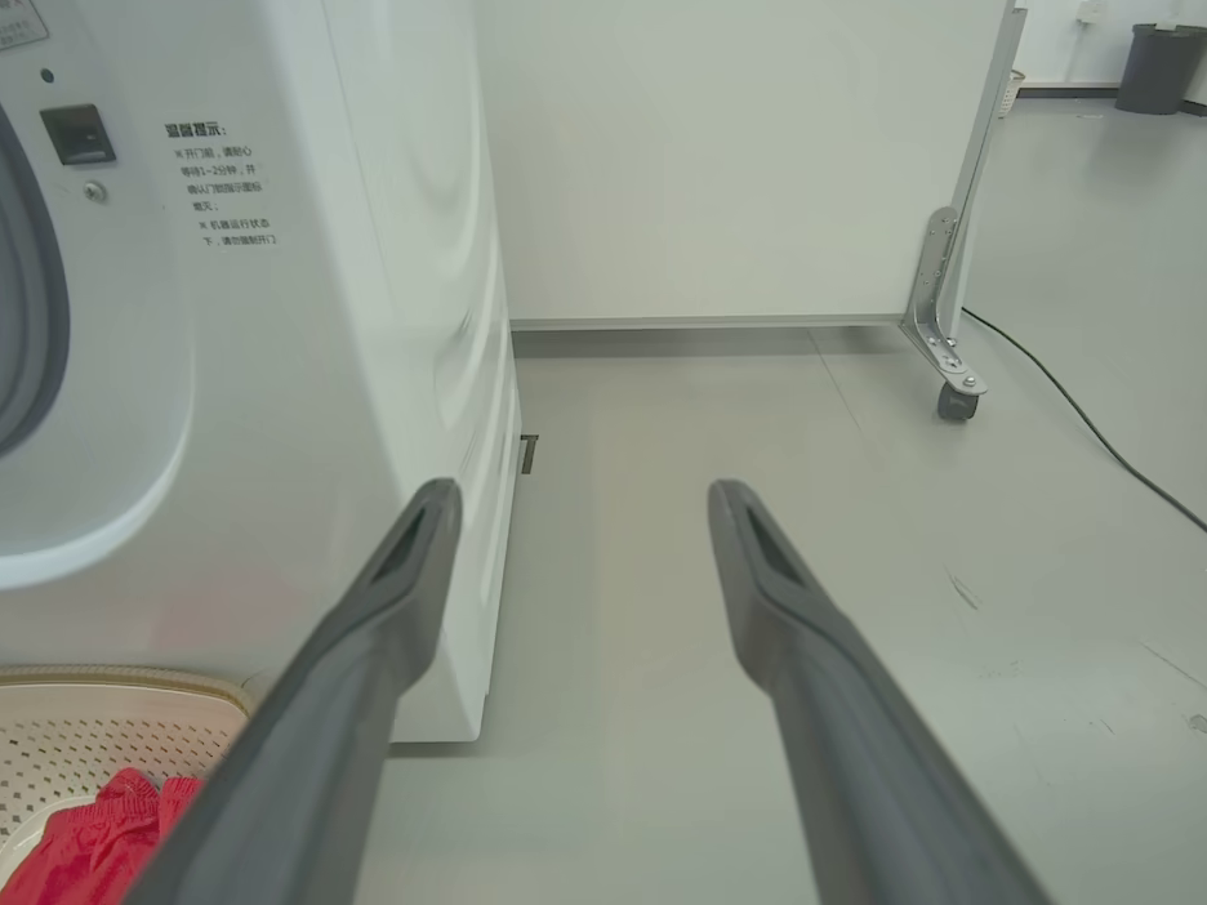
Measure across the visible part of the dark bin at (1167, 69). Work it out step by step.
Real size ≈ 27.2 cm
Edge pixels: (1127, 59), (1194, 76)
Apparent size = √((1194 − 1127)² + (76 − 59)²) = 69 px
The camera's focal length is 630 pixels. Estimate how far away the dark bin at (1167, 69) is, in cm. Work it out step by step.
Depth = focal length × real size ÷ apparent size = 630 × 27.2 ÷ 69 = 248.3 cm
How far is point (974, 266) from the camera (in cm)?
122.7
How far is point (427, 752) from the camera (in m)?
0.519
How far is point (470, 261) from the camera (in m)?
0.542
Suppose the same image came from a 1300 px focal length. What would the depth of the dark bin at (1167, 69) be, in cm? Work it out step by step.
Depth = focal length × real size ÷ apparent size = 1300 × 27.2 ÷ 69 = 512.5 cm
